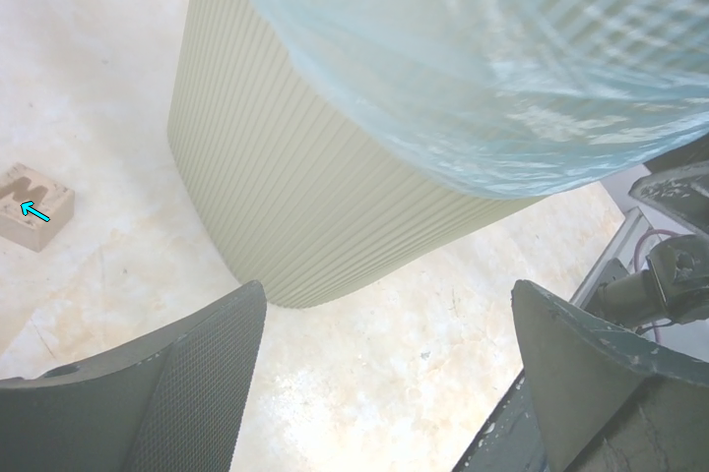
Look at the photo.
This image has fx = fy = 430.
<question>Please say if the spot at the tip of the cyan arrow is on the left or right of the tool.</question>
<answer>left</answer>
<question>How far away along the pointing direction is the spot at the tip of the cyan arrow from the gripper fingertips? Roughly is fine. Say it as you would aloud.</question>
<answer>sixty-nine millimetres</answer>
